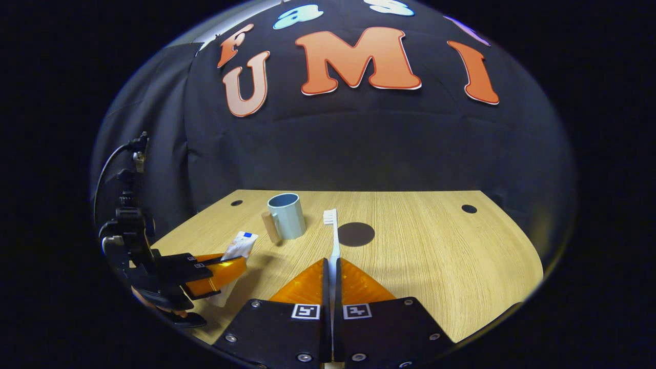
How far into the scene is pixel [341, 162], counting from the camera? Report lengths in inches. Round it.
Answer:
~22 inches
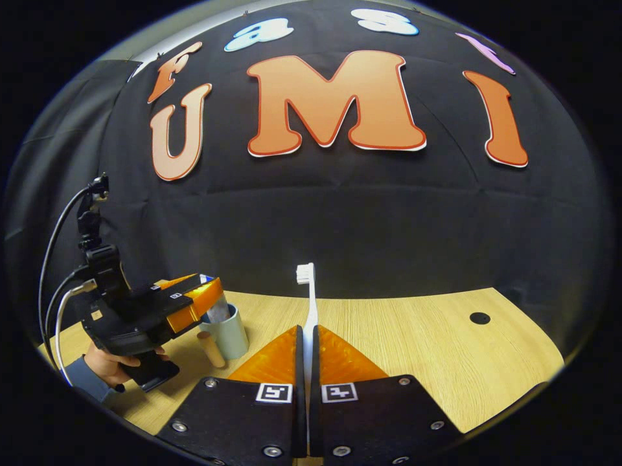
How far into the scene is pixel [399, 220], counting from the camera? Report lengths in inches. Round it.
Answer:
~16 inches
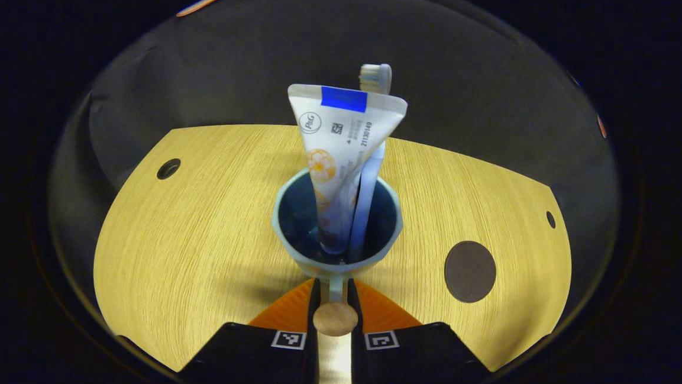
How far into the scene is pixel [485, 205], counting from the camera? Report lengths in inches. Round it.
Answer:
~10 inches
